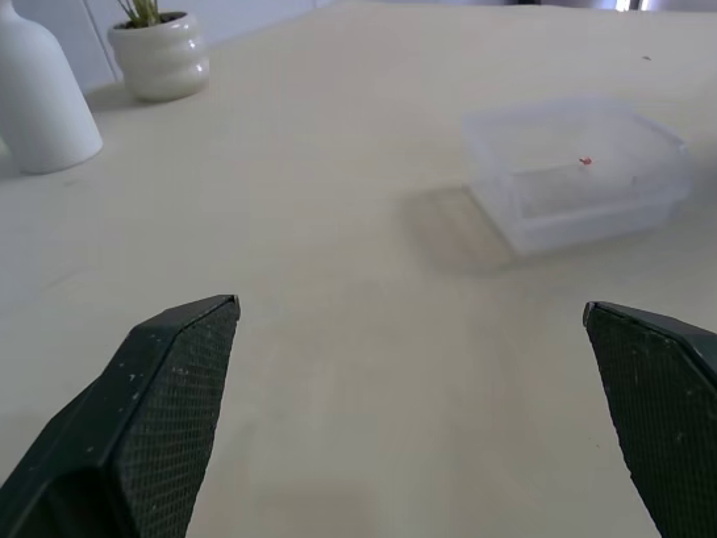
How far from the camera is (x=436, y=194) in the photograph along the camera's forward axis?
1.122ft

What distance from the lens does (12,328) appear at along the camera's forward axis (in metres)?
0.289

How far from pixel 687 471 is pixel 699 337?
0.063 ft

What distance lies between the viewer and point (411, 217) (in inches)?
12.72

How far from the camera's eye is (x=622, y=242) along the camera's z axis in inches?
10.54

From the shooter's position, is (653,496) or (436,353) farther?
(436,353)

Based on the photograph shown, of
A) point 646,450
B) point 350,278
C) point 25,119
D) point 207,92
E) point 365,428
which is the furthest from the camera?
point 207,92

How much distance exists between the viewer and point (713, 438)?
0.209 ft

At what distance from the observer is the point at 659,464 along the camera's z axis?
0.074 m

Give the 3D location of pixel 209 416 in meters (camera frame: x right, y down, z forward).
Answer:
(-0.024, 0.024, 0.085)

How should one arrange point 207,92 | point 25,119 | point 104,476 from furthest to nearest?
point 207,92
point 25,119
point 104,476

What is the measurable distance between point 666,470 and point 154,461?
71 mm

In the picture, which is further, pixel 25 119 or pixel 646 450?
pixel 25 119

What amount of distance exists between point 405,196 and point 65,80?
332 millimetres

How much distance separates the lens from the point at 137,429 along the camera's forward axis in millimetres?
62

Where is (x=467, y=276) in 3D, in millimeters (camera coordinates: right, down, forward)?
(56, 4, 266)

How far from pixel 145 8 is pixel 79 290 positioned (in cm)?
42.1

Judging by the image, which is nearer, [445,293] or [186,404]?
[186,404]

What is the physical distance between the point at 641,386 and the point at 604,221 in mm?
223

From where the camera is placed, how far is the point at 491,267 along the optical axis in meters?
0.269

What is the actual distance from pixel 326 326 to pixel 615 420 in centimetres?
17.2

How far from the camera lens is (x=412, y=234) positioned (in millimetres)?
307

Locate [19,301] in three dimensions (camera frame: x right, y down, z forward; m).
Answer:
(-0.200, 0.020, 0.309)
